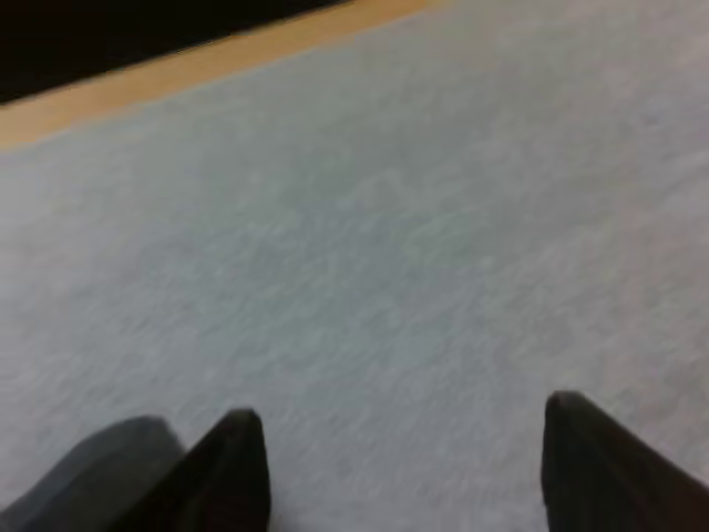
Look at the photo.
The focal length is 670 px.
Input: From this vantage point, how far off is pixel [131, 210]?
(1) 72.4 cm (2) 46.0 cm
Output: 2
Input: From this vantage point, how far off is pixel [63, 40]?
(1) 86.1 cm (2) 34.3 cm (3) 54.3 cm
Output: 3
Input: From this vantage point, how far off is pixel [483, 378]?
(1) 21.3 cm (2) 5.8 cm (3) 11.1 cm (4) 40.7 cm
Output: 4
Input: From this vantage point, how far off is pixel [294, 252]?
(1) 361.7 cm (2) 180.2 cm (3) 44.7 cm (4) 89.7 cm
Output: 3
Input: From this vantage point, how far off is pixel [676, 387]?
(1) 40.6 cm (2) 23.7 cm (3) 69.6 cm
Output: 1
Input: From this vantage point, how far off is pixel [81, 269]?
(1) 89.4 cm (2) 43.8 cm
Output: 2
